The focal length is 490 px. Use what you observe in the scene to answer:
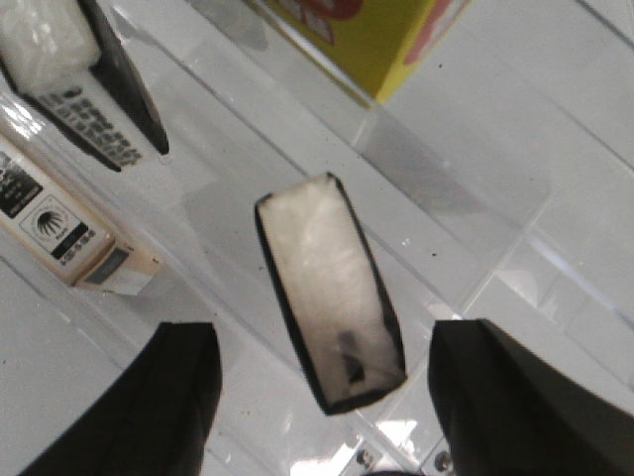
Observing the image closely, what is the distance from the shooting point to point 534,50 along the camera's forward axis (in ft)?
1.036

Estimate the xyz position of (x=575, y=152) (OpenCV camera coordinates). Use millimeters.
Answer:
(162, -46, 306)

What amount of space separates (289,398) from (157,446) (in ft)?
0.618

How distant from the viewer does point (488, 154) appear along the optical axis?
0.976 ft

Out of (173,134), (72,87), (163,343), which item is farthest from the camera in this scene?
(173,134)

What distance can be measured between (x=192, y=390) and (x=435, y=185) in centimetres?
9.7

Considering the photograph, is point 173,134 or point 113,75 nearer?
point 113,75

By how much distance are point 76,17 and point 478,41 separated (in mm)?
258

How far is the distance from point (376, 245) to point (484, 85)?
124mm

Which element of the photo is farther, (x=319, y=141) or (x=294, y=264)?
(x=319, y=141)

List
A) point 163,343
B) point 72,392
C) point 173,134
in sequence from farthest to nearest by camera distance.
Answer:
point 173,134 → point 72,392 → point 163,343

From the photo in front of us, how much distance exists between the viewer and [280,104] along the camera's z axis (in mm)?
285

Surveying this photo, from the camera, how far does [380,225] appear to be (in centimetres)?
28.0

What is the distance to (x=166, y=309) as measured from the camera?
0.257m

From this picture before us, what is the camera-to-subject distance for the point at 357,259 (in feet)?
0.390

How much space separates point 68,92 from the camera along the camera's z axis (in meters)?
0.126

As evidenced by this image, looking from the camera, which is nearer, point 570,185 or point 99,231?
point 99,231

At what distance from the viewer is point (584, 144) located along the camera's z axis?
1.009ft

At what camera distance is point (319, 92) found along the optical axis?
5.66 inches

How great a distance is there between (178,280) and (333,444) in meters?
0.118

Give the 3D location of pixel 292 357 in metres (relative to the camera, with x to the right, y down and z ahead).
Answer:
(-0.011, 0.070, 0.260)

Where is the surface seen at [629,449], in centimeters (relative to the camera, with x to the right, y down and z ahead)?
(4.5, 3.2, 7.0)

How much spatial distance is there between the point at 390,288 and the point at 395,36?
0.191 meters
